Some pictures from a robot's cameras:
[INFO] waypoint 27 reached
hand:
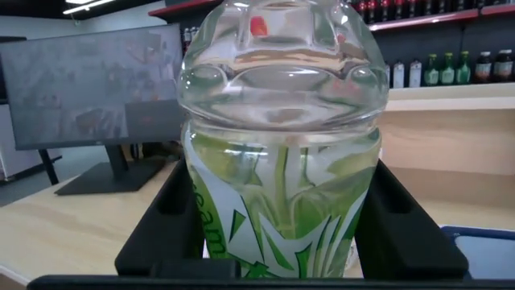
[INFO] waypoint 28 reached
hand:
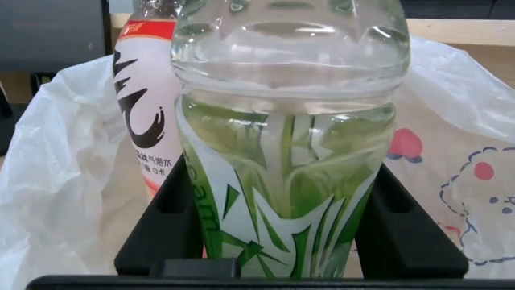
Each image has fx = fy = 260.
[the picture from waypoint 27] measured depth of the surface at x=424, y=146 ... 58.2 cm.
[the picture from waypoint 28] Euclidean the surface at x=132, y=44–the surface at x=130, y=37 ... 0.4 cm.
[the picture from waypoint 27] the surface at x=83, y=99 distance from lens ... 69.8 cm.
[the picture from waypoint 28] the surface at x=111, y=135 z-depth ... 19.7 cm.
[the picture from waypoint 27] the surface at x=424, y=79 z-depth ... 179.2 cm.
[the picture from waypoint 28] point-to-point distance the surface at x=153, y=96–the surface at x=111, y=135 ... 9.9 cm.
